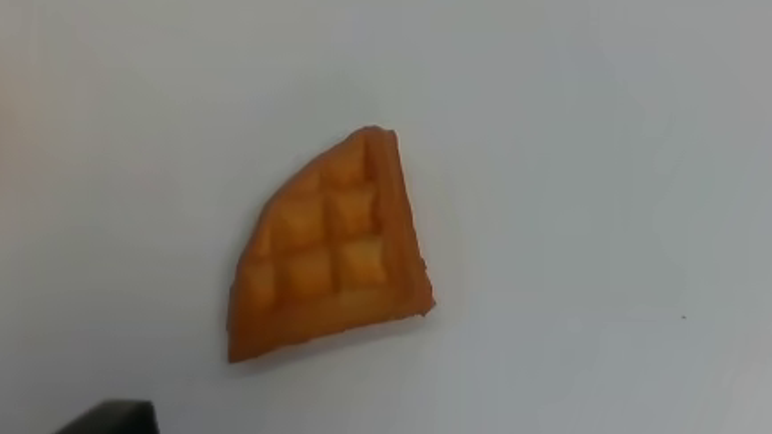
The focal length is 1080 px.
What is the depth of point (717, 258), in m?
0.472
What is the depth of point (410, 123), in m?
0.496
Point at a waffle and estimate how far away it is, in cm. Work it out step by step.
Position in the image: (328, 249)
Edges: (239, 260), (412, 216)
Size in the image = √((412 - 239)² + (260 - 216)²) = 179 px
Actual size ≈ 7.2 cm
Distance from the camera = focal length · actual size / size in the image = 1080 · 7.2 / 179 = 43.4 cm
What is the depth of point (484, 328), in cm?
46.3
